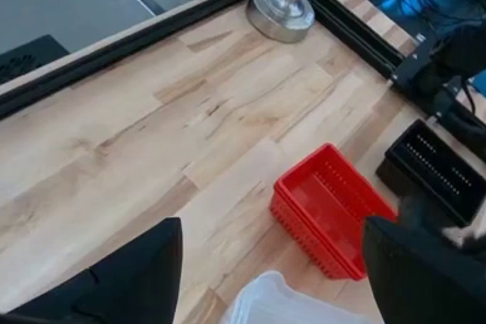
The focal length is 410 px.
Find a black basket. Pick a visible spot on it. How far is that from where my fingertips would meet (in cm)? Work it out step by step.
Where the fingertips would meet: at (272, 235), depth ≈ 11.0 cm
Black basket: at (422, 167), depth ≈ 62.3 cm
Forward = object depth - fingertip depth = 62.3 - 11.0 = 51.3 cm
Right of the fingertips ≈ 27.8 cm
Down from the fingertips ≈ -1.4 cm
Distance = √(forward² + right² + down²) = √(51.3² + 27.8² + (-1.4)²) = 58.4 cm
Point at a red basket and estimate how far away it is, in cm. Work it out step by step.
Location: (324, 202)
Edge pixels: (301, 245), (370, 185)
Size in pixels = √((370 - 301)² + (245 - 185)²) = 91 px
Physical size ≈ 12.7 cm
Depth = focal length · physical size / size in pixels = 410 · 12.7 / 91 = 57.2 cm
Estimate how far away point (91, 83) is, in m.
0.559
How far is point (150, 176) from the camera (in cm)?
51.6
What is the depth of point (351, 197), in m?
0.572
